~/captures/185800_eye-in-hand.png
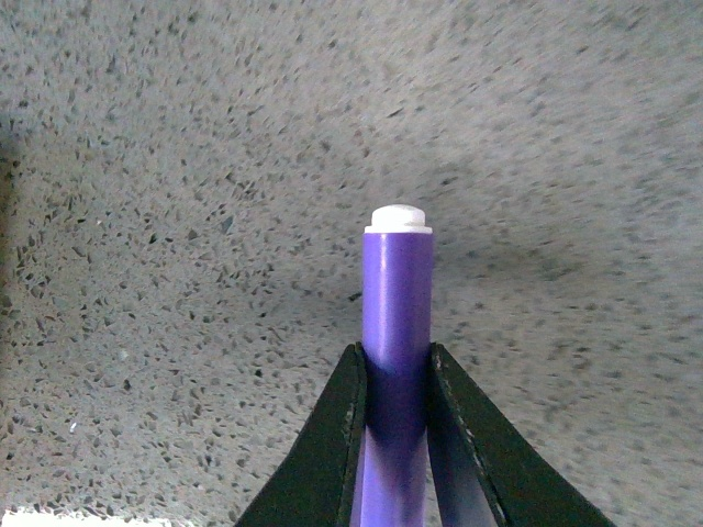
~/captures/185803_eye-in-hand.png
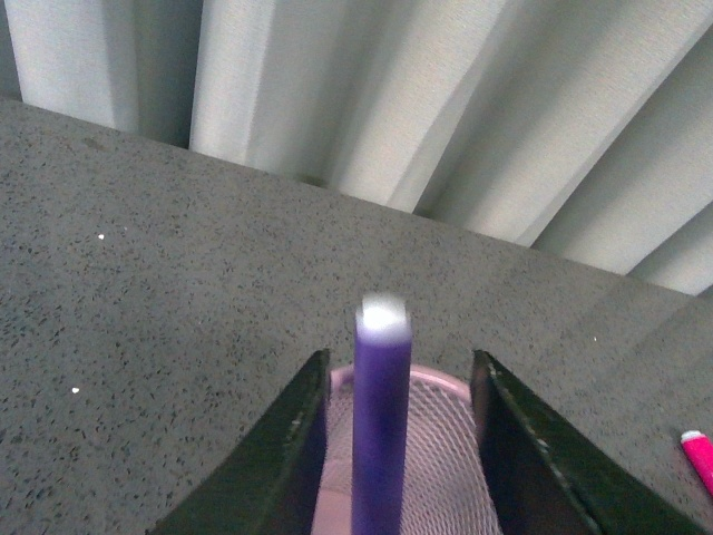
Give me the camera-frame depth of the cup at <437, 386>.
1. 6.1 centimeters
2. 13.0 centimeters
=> 2
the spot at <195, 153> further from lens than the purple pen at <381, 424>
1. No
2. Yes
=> 2
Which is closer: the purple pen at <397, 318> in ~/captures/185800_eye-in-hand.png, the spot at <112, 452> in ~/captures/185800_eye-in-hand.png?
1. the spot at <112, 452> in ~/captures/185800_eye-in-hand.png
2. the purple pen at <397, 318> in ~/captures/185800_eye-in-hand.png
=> 2
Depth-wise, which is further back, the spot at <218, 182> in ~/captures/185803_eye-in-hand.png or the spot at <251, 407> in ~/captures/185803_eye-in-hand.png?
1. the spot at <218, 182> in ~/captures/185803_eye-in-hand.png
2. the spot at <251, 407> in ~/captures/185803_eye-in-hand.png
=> 1
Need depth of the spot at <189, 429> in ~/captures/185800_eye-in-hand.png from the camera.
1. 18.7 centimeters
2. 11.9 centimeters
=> 2
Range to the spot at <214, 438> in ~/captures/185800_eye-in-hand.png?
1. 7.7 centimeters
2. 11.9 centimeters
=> 2
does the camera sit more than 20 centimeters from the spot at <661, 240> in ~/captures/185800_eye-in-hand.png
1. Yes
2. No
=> 2
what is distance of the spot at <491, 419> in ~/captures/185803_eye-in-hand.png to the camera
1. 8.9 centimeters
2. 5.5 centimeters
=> 1
